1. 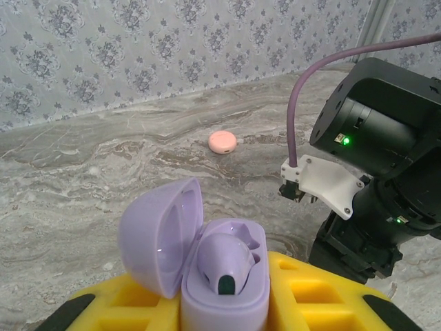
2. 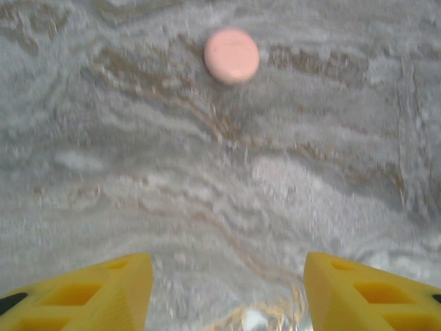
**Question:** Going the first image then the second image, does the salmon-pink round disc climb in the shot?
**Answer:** Yes

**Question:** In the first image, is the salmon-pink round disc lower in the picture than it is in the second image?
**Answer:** Yes

